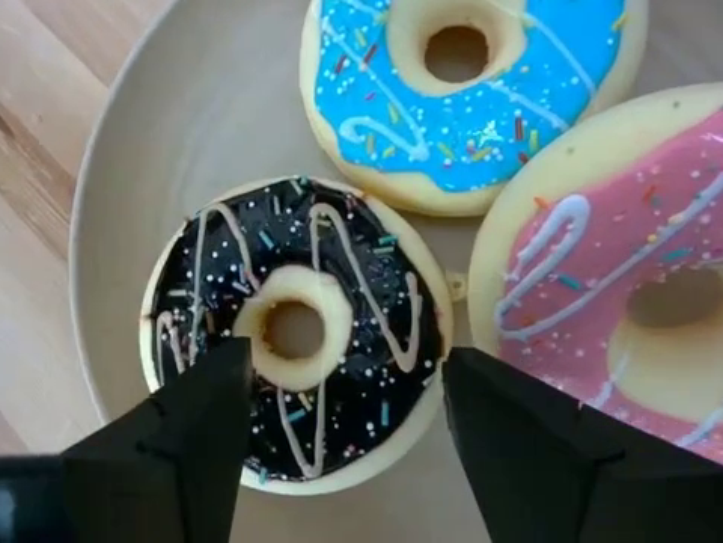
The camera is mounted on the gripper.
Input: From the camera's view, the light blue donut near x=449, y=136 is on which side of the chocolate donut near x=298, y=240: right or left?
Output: right
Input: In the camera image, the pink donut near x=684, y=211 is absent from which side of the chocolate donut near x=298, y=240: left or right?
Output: left
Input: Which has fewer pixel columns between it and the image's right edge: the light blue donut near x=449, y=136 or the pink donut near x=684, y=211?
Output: the pink donut
